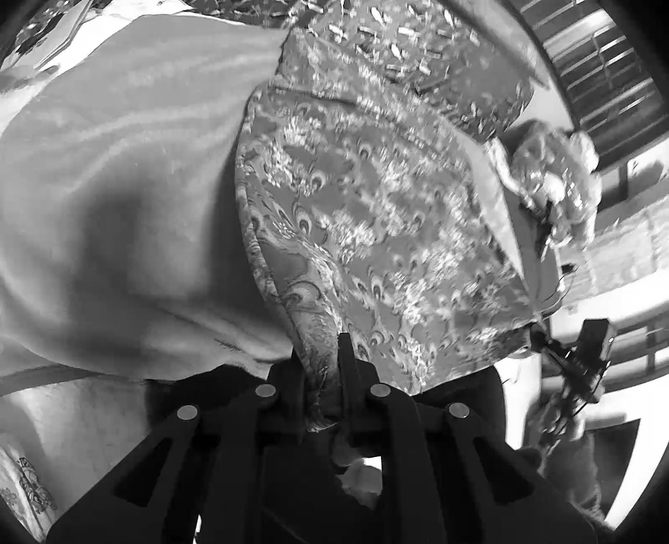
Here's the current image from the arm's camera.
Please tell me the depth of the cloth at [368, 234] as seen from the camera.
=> 27.1 cm.
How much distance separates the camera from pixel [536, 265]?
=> 69.4 cm.
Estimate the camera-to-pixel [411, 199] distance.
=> 32.4 cm.
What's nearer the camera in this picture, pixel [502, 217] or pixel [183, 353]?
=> Pixel [183, 353].
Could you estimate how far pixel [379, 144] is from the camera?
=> 31.8 cm.
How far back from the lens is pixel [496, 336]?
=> 28.5 cm.
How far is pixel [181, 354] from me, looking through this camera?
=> 16.9 cm.
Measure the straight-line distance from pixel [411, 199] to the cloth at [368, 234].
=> 10.5 cm.
